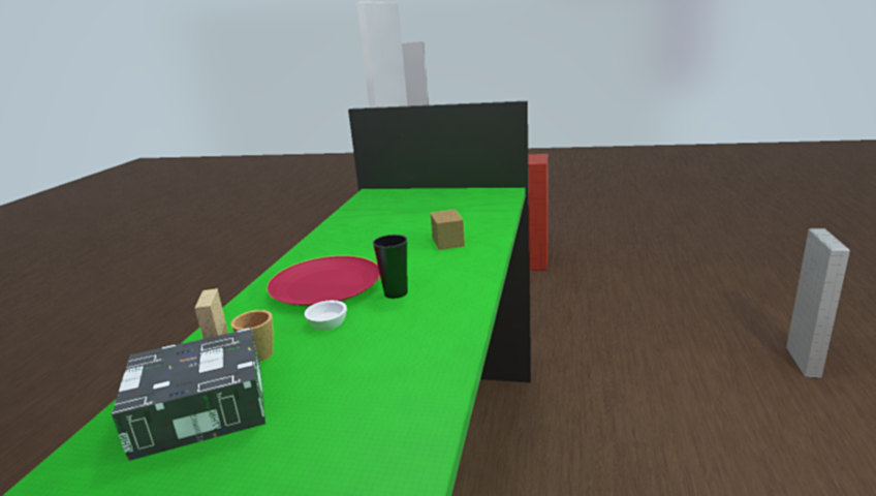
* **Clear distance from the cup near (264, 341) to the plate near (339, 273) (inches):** 4 in
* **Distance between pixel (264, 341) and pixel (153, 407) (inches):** 9 in
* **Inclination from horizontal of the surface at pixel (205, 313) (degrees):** 90°
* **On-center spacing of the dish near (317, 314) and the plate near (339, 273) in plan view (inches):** 6 in
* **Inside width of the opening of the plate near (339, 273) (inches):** 9 in
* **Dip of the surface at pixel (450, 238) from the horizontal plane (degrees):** 90°
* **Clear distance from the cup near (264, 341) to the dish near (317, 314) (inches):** 3 in
